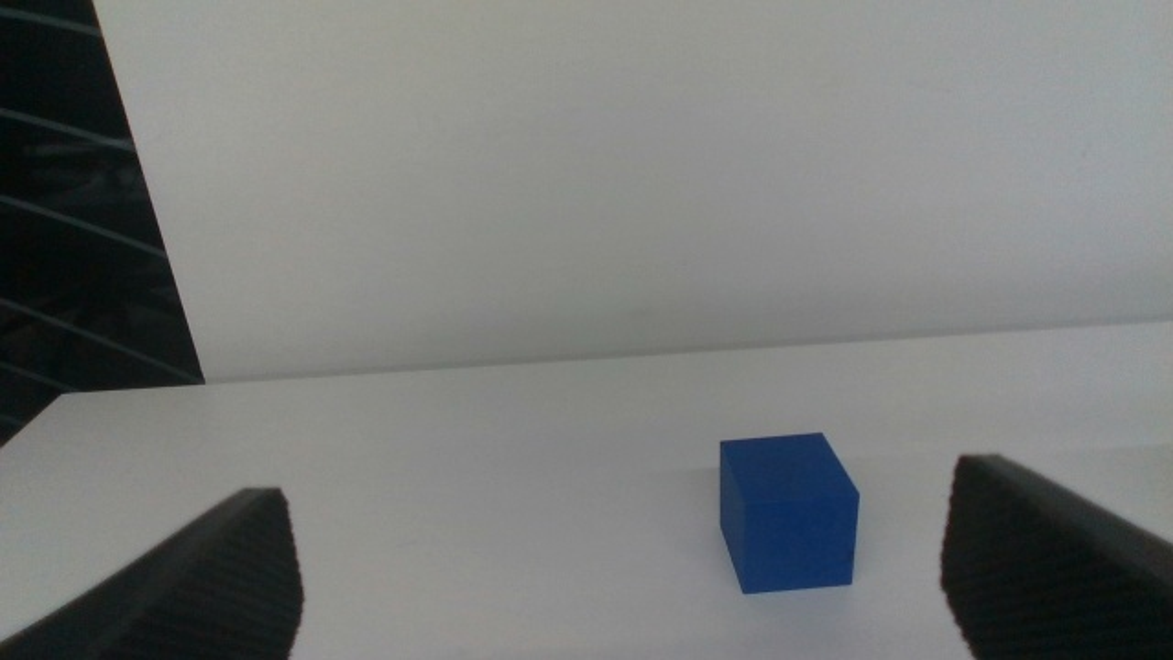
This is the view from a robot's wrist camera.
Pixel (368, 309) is 3.3 centimeters above the table.
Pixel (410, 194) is 11.8 centimeters above the table.
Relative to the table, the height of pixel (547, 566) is 0.0 centimeters.
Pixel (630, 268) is 5.1 centimeters above the table.
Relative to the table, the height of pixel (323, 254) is 7.8 centimeters.
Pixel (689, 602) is 0.0 centimeters above the table.
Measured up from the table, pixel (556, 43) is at 21.2 centimeters.
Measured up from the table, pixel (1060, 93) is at 15.7 centimeters.
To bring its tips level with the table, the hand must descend 19.4 centimeters.
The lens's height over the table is 27.1 centimeters.
